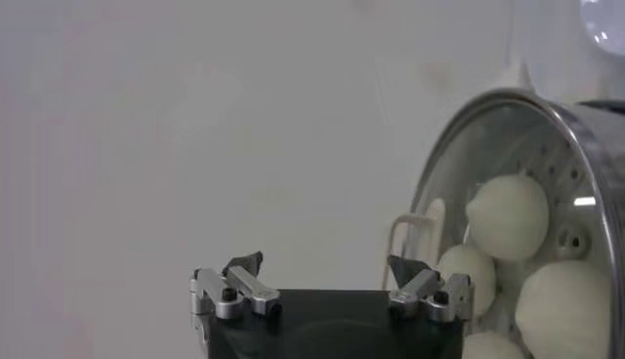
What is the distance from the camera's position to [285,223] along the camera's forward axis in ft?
1.88

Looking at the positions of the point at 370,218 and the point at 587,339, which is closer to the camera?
the point at 587,339

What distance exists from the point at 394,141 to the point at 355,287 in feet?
0.88

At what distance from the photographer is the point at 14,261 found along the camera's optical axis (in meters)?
0.56

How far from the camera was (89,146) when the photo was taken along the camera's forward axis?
0.58m

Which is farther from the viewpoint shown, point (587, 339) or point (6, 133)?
point (6, 133)

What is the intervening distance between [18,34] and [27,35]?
1.7cm

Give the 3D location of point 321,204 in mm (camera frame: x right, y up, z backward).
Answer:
(14, -42, -575)

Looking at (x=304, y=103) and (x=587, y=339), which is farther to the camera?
(x=304, y=103)

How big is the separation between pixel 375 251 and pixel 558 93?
38.8 centimetres

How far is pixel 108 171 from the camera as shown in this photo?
57.5 centimetres

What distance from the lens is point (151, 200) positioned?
57.5 centimetres

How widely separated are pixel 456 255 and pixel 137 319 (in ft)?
1.75

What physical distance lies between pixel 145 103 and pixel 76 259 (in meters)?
0.30

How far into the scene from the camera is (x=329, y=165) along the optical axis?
581 millimetres

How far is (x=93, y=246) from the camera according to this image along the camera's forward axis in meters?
0.56

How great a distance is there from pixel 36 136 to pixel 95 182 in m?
0.14

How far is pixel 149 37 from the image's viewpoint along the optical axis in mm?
591

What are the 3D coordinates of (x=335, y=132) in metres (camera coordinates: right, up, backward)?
(0.039, 0.089, -0.586)

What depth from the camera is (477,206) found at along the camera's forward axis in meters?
0.27

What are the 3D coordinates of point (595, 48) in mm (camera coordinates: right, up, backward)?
(392, 185, -444)
